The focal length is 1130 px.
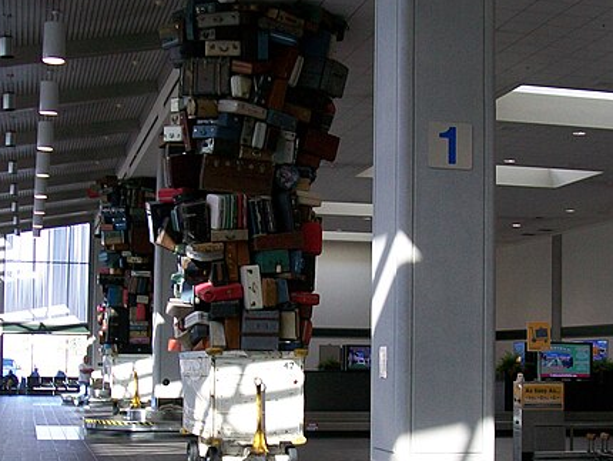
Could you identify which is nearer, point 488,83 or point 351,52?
point 488,83

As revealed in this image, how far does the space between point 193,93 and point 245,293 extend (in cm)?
269

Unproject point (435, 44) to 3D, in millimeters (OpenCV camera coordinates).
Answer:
(958, -1372, 8372)

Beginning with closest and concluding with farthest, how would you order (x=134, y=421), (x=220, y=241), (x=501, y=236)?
(x=220, y=241), (x=134, y=421), (x=501, y=236)

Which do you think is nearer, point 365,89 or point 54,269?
point 365,89

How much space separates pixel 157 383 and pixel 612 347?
50.7ft

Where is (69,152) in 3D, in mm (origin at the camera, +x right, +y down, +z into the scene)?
(-6355, -2093, 30725)

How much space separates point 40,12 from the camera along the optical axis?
17291 mm

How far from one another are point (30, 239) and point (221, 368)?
3731cm

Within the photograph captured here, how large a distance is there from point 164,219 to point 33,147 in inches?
475

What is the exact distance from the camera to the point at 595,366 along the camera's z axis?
22.8 meters

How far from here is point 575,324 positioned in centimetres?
3551

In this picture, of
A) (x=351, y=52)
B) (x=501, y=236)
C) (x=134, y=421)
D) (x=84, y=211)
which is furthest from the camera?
(x=84, y=211)

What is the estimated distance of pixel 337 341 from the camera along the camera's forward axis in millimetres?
44547

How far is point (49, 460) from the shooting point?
17.0 meters

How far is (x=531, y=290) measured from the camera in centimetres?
3925

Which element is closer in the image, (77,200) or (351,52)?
(351,52)

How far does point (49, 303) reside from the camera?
1985 inches

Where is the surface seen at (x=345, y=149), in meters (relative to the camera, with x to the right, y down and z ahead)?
(0.88, -1.80, 25.11)

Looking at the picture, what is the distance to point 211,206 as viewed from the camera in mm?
14865

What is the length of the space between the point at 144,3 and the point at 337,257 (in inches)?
1093

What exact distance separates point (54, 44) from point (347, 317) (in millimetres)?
30815

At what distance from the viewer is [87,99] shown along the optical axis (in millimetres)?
23145
